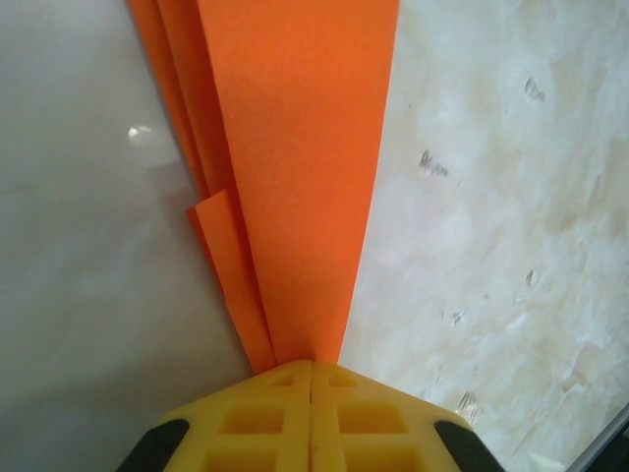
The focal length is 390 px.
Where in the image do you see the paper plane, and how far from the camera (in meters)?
[296, 147], 0.073 meters

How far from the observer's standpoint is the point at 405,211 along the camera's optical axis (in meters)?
0.104

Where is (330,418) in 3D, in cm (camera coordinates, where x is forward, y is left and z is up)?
(6.4, -0.4, -3.0)

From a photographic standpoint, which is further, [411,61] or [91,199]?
[411,61]

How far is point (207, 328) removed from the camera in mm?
79

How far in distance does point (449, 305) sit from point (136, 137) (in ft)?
0.341

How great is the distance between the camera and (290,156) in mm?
73

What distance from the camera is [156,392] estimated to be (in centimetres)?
7.6

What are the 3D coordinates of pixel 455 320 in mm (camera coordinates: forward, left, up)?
(129, -49, -27)

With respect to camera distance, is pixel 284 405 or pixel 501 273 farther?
pixel 501 273

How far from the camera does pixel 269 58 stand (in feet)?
0.215

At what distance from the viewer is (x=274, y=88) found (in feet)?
0.221

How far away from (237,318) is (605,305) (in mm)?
223

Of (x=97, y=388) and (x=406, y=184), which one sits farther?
(x=406, y=184)

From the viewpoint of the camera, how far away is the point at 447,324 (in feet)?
0.416

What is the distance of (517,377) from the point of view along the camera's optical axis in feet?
0.542

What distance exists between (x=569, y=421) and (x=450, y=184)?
7.56 inches
